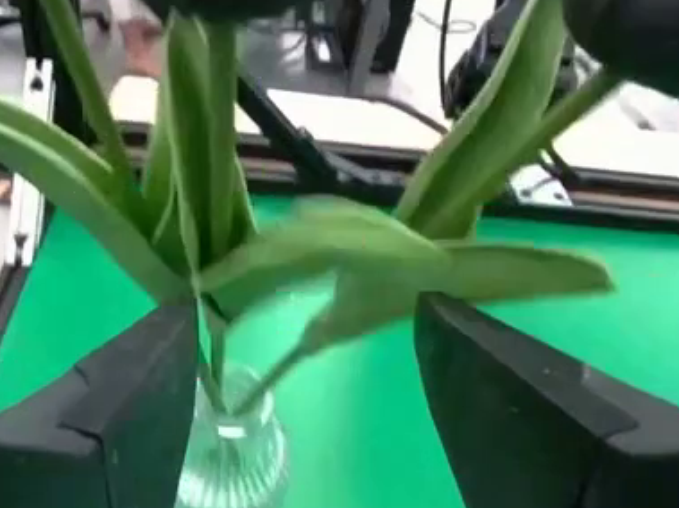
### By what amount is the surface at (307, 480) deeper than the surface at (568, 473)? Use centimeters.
26.6

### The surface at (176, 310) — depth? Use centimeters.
9.4

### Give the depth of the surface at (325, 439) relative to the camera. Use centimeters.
35.7

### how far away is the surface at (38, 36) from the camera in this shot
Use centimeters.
38.4

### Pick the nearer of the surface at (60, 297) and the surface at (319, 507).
surface at (319, 507)

